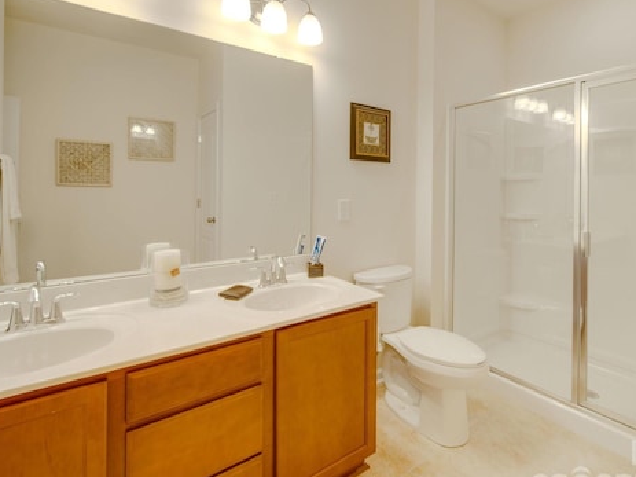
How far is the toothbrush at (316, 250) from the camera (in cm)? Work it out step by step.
Opposite edges: (321, 235), (313, 262)
Physical span across the line of sight ≈ 14.5 cm
Span in pixels = sqrt((321 - 313)^2 + (262 - 235)^2) = 28 px
Focal length ≈ 350 px
Depth = focal length * physical span / span in pixels = 350 * 14.5 / 28 = 181.2 cm
